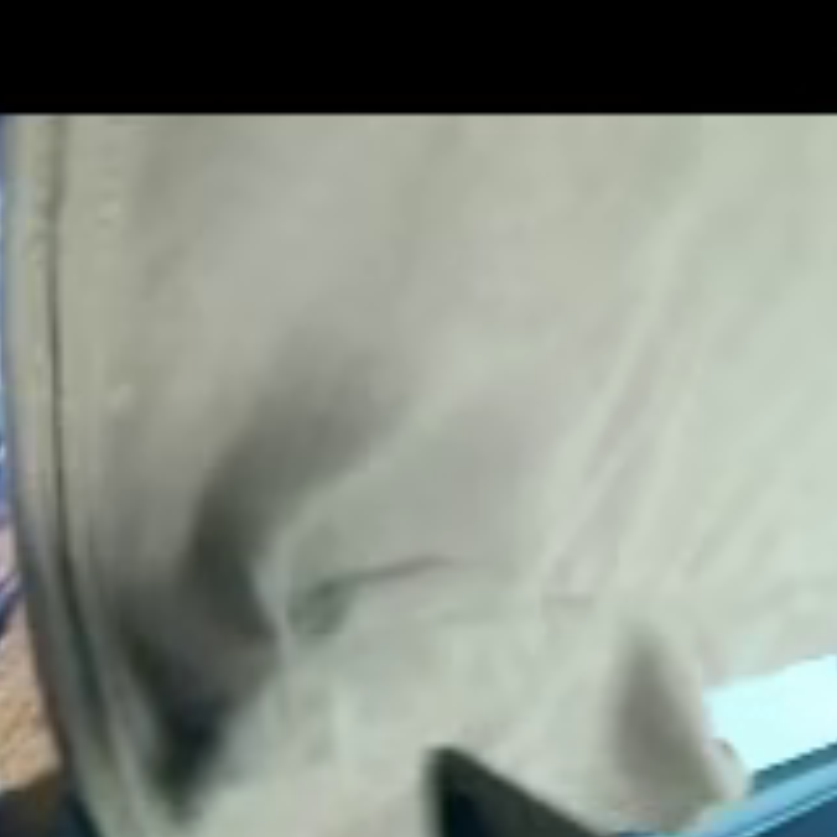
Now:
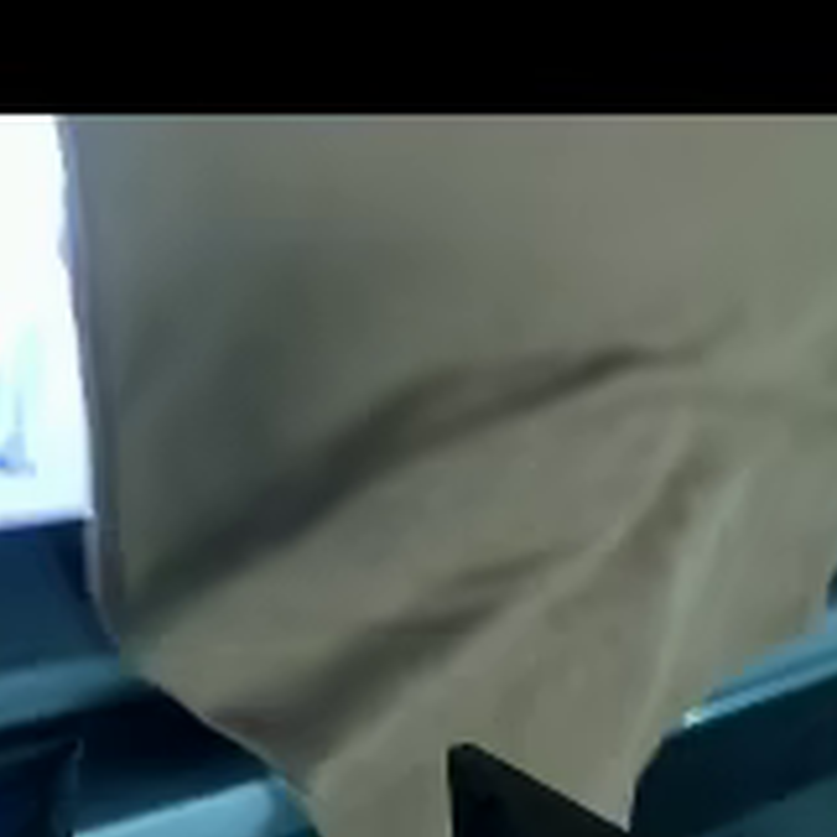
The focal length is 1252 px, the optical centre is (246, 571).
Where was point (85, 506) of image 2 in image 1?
moved
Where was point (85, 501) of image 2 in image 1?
moved
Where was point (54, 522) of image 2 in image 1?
moved
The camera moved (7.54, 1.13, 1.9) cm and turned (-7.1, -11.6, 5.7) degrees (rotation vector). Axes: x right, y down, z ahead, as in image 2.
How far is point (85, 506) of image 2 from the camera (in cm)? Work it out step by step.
Match in image 1: it moved, so can't triangulate
Depth ≈ 20.3 cm
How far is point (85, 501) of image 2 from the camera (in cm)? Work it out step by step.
Match in image 1: it moved, so can't triangulate
Depth ≈ 20.2 cm
